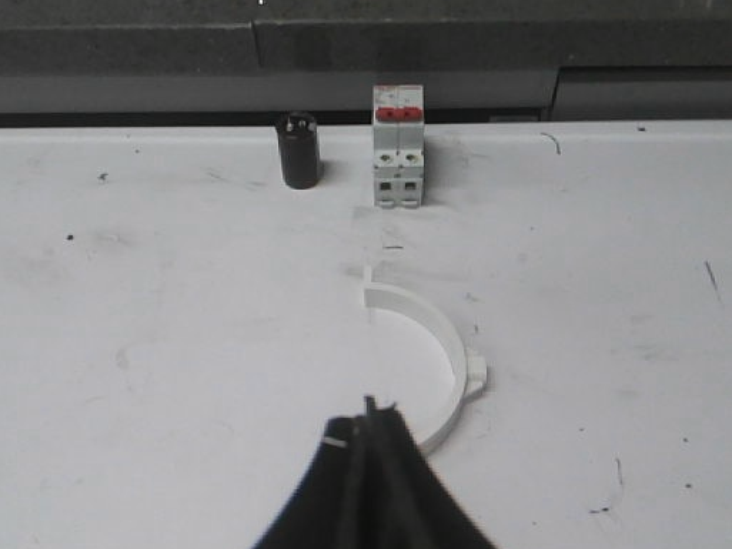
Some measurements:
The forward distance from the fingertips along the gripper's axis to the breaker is 15.4 in.
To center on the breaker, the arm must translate right.
